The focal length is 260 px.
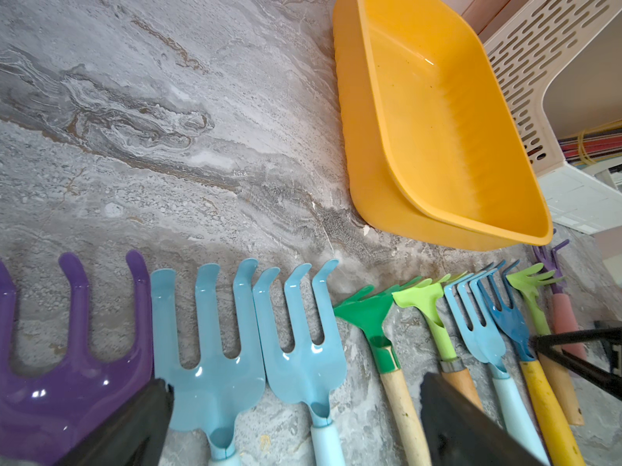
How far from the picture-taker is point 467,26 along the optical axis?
39.9 centimetres

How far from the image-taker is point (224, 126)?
22.8cm

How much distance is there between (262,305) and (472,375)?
0.742 ft

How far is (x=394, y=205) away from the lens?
222 mm

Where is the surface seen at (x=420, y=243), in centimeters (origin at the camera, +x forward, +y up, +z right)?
(29.8, -1.1, 12.0)

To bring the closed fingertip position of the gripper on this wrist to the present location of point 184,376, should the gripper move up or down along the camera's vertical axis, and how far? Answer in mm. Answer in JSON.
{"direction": "down", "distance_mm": 27}

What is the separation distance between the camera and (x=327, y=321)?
204mm

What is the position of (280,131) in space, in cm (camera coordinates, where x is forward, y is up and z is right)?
(25.8, 9.3, -3.1)

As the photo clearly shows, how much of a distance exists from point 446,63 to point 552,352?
40.0 cm

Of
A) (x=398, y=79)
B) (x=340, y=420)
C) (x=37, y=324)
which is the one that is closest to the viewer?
(x=37, y=324)

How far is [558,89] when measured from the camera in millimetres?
379

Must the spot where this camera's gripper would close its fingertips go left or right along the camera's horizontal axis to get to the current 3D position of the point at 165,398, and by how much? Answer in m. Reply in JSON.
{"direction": "left", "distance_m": 0.045}

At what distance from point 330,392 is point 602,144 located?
406mm

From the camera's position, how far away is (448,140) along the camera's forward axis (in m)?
0.395

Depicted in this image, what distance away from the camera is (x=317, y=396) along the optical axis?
17.8 centimetres

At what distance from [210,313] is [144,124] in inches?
5.69

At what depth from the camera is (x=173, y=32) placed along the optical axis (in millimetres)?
238

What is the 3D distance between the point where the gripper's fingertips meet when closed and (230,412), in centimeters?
8.6

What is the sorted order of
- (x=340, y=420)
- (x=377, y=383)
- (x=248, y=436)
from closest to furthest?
(x=248, y=436), (x=340, y=420), (x=377, y=383)

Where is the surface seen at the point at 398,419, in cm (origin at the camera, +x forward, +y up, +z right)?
(19.7, -13.1, 6.5)

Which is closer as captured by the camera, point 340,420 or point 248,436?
point 248,436

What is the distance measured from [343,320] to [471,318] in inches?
6.28

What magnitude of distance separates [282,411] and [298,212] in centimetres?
14.3

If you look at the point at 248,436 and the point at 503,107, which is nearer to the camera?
the point at 248,436

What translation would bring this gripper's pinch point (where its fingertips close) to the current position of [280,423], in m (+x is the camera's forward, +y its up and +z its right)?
(0.075, -0.065, -0.014)

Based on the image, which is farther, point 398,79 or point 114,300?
point 398,79

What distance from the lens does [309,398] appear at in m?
0.175
